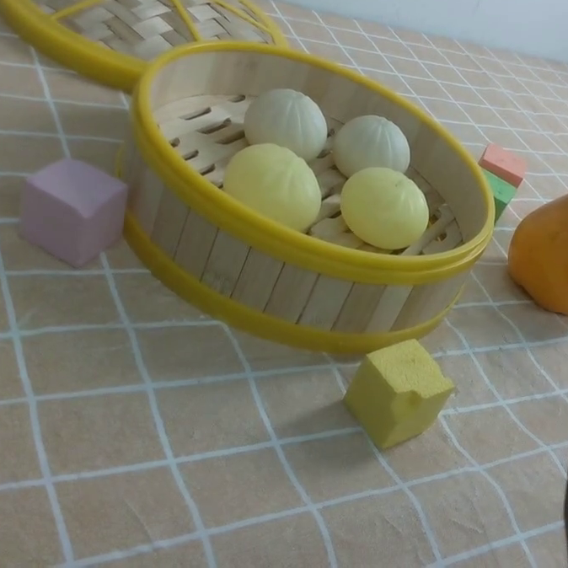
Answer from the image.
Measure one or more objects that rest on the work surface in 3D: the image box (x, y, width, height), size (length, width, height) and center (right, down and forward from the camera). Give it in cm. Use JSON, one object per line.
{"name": "yellow cube block", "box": [344, 340, 110, 109], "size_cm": [3.8, 3.4, 3.2], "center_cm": [5.6, 5.7, 37.4]}

